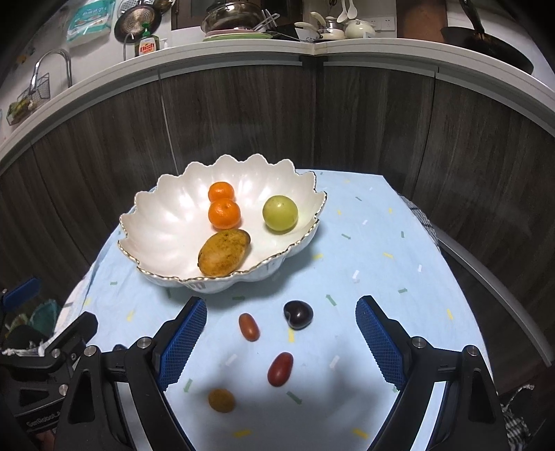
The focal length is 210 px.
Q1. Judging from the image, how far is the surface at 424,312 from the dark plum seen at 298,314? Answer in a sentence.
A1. The distance of the surface at 424,312 from the dark plum seen at 298,314 is about 0.148 meters.

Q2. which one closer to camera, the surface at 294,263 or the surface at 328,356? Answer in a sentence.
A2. In the comparison between the surface at 294,263 and the surface at 328,356, the closer to the camera is the surface at 328,356.

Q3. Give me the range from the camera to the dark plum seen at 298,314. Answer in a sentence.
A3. The range from the camera to the dark plum seen at 298,314 is 0.191 meters.

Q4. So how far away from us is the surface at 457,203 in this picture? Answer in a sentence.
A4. The surface at 457,203 lies at roughly 0.315 meters from the camera.

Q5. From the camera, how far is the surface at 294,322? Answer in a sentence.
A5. Measured from the camera, the surface at 294,322 is 0.191 meters away.

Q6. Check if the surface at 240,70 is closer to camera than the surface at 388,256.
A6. No.

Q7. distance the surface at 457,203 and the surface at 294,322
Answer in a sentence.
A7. As the crow flies, the surface at 457,203 to the surface at 294,322 is 0.391 meters.

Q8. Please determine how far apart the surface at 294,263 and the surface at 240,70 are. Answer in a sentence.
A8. The distance of the surface at 294,263 from the surface at 240,70 is about 0.498 meters.

